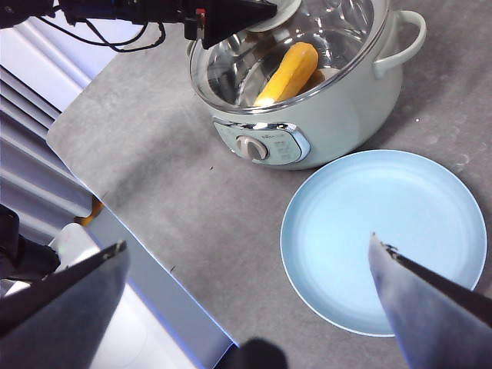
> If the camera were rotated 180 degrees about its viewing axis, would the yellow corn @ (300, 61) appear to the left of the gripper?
yes
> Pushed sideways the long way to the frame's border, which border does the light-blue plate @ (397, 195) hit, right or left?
left
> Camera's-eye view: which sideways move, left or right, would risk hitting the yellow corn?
right
